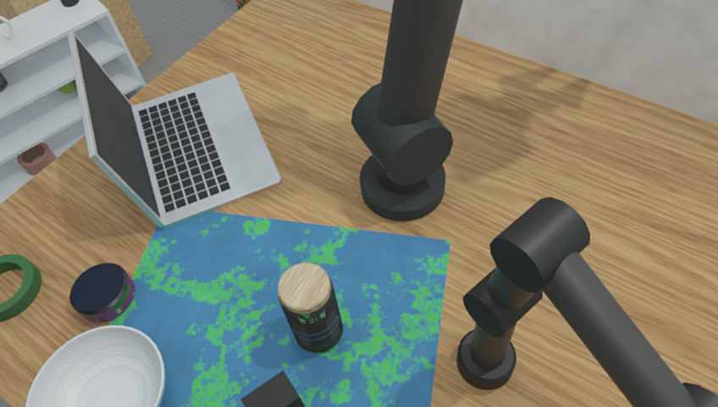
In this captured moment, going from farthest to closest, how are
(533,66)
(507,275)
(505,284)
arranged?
(533,66)
(505,284)
(507,275)

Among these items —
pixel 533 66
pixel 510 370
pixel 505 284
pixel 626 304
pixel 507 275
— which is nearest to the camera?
pixel 507 275

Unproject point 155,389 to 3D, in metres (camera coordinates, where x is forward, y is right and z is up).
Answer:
(0.739, -0.268, -0.245)

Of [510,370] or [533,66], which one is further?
[533,66]

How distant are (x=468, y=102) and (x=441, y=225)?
27.8 centimetres

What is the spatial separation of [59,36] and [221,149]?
958mm

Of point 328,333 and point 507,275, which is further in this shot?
point 328,333

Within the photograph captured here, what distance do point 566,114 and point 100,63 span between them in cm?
141.7

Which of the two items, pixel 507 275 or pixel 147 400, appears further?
pixel 147 400

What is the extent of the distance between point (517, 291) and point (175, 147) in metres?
0.702

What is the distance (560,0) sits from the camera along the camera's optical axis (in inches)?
37.56

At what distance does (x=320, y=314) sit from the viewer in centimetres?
67.2

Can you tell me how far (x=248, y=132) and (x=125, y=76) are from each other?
3.650 ft

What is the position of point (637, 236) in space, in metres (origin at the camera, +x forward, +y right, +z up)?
(0.832, 0.414, -0.050)

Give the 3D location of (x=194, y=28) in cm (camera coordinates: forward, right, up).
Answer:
(273.2, -80.3, 85.2)

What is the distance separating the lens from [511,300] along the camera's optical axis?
534mm

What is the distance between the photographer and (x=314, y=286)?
0.671 metres

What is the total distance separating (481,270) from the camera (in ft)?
2.690

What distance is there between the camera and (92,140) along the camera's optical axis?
767 millimetres

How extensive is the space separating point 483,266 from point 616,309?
0.373 m

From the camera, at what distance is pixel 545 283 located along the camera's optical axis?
44.9 centimetres

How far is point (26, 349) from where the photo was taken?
805mm

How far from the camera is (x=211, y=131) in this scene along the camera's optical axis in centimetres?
101.6
